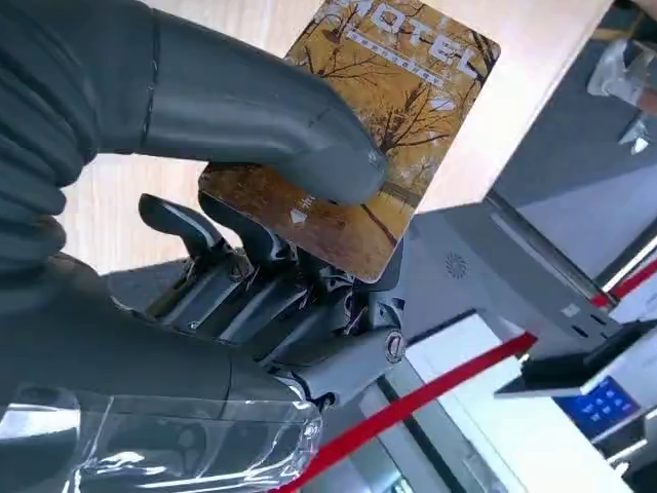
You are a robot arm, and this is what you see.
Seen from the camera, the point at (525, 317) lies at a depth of 131 cm.
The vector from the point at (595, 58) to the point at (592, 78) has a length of 10 cm.
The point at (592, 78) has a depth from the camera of 191 cm.
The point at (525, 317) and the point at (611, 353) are 25 cm apart.
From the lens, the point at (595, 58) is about 184 cm away.
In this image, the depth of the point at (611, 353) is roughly 113 cm.
